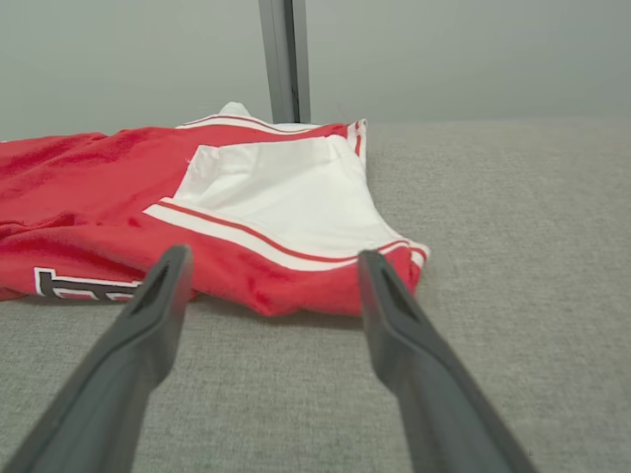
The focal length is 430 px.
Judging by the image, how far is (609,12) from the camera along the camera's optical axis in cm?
57.6

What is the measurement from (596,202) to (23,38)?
2.616 feet

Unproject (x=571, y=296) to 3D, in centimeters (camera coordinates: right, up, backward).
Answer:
(11.8, -2.8, -20.5)

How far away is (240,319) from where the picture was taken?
0.647 feet

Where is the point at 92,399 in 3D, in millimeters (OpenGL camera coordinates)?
(-35, -25, -63)

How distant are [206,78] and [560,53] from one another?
51.8 cm

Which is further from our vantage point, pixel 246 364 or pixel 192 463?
pixel 246 364

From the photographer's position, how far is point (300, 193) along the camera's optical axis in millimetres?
246

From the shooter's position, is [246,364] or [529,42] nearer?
[246,364]

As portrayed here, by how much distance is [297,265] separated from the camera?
0.195 m

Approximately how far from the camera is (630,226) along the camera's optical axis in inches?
9.74

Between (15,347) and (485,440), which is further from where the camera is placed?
(15,347)

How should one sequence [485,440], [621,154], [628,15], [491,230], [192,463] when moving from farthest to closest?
[628,15]
[621,154]
[491,230]
[192,463]
[485,440]

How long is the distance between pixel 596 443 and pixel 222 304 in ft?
0.519

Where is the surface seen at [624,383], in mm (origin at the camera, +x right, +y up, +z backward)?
(120, -57, -170)

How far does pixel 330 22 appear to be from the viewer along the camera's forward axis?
61.1 cm

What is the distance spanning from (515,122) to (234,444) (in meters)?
0.359

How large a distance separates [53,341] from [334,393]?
13.5 cm

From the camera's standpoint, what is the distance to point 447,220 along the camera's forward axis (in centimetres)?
25.5

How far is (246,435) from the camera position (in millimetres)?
156

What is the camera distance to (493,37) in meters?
0.607

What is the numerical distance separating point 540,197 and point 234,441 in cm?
23.0

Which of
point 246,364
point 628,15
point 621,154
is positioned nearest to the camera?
point 246,364
